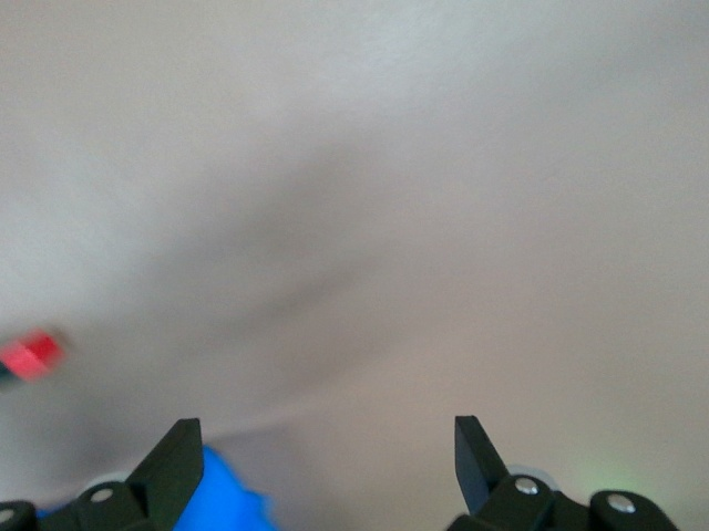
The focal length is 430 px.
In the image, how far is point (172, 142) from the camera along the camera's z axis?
0.442 m

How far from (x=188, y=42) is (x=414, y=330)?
392mm

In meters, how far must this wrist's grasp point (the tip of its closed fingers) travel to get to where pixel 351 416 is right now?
0.433

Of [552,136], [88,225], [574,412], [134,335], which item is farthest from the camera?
[574,412]

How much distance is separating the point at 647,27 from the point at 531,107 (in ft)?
0.410

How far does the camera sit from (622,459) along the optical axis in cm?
60.7

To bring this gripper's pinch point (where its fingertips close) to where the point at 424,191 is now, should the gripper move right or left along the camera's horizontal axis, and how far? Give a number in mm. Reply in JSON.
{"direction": "right", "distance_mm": 84}

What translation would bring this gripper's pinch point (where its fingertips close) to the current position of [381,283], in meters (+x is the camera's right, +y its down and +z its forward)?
(0.039, -0.040, 0.339)

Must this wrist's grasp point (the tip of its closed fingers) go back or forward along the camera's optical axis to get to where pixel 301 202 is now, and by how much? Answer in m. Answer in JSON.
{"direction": "forward", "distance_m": 0.303}

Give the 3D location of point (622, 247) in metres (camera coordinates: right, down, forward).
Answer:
(0.305, -0.023, 0.490)

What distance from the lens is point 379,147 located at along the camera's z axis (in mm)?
446

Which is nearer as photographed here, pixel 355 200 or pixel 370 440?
pixel 355 200

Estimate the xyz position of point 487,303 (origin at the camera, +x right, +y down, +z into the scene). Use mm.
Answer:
(157, 44, 514)

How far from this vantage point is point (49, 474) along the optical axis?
606mm

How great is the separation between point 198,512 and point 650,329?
1.952 ft

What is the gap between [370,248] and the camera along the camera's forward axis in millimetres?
487

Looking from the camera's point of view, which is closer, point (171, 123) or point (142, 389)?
point (171, 123)

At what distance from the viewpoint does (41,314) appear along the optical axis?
51.3 centimetres

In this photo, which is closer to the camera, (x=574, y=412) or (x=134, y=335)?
(x=134, y=335)

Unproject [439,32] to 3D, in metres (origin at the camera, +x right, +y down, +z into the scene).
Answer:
(0.078, -0.225, 0.408)

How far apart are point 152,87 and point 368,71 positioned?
21.5 cm

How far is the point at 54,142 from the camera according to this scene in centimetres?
44.0

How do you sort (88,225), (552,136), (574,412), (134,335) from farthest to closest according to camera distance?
(574,412), (134,335), (88,225), (552,136)

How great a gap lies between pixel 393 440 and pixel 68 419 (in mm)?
441

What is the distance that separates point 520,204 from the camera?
0.470 m

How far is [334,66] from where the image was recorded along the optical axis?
418mm

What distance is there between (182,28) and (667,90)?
0.482 m
